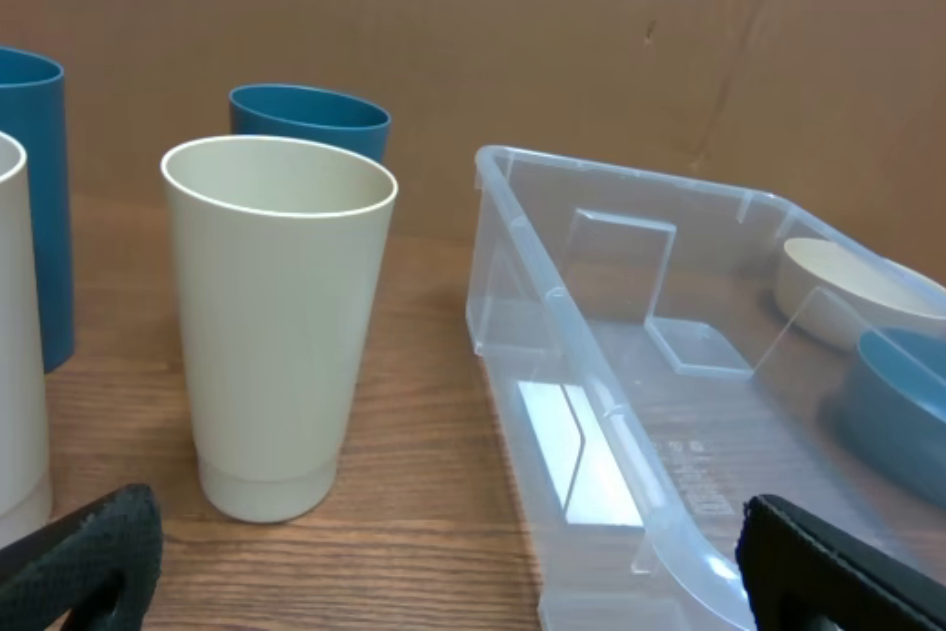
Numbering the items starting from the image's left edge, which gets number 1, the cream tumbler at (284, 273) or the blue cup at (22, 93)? the blue cup
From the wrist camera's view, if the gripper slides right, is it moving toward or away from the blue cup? away from
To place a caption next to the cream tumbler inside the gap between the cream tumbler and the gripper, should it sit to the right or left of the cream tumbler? right
